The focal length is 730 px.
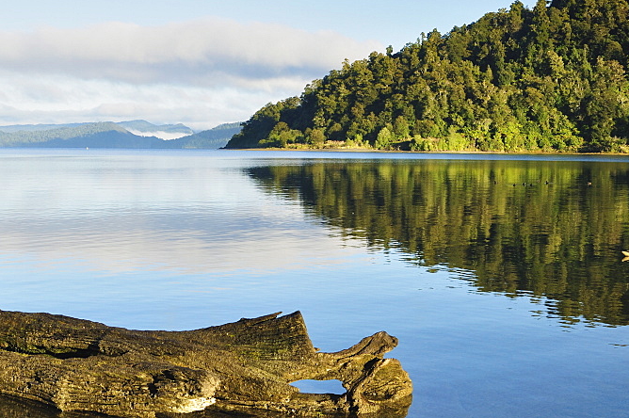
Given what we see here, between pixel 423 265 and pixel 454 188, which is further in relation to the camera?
pixel 454 188

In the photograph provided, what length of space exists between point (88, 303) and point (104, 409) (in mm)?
7655

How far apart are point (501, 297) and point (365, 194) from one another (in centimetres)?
3571

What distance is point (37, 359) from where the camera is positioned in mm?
11138

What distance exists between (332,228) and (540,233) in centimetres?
929

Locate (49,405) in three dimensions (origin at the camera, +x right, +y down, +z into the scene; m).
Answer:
(-3.87, 2.86, 10.90)

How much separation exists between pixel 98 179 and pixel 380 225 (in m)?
49.2

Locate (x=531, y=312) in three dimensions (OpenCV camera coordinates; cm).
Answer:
(507, 240, 1698)

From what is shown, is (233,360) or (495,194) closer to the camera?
(233,360)

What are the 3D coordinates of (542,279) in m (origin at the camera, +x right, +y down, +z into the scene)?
(6.63, 2.04, 21.05)

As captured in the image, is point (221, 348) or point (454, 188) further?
point (454, 188)

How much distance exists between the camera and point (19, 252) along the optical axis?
2598cm

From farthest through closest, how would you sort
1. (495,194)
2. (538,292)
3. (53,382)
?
(495,194)
(538,292)
(53,382)

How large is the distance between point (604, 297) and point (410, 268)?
20.5 ft

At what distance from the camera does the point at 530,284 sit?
66.4 feet

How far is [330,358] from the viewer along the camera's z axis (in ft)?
36.1

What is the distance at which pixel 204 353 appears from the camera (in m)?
10.8

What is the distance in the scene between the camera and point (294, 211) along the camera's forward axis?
1646 inches

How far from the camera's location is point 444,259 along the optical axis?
81.3 feet

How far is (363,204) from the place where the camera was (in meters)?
45.7

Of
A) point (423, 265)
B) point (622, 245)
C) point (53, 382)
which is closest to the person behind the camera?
point (53, 382)

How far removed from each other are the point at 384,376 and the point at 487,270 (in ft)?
40.3

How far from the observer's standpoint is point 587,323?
15905mm
